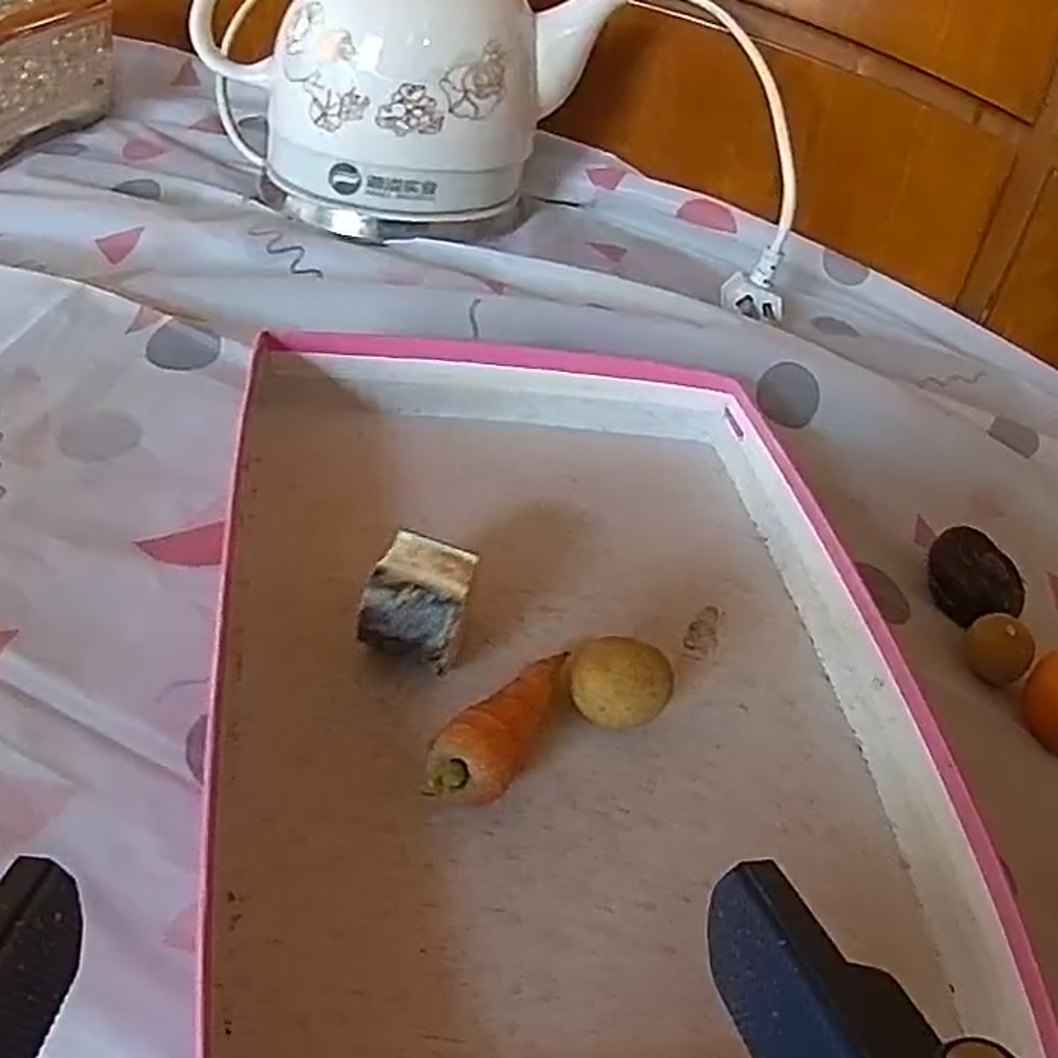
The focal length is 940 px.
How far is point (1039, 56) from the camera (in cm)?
37.1
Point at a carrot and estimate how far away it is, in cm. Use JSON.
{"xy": [500, 732], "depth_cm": 21.8}
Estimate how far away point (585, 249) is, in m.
0.492
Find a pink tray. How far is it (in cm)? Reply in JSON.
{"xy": [979, 869], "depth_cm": 19.7}
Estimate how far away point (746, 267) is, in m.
0.513
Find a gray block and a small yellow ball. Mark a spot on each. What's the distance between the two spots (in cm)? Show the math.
Gray block: pixel (419, 598), depth: about 23.3 cm
Small yellow ball: pixel (621, 682), depth: about 23.4 cm
Offset across the image: about 5.6 cm
Depth offset = 23.4 - 23.3 = 0.1 cm
Total distance = sqrt(offset across the image^2 + depth offset^2) = sqrt(5.6^2 + 0.1^2) = 5.6 cm
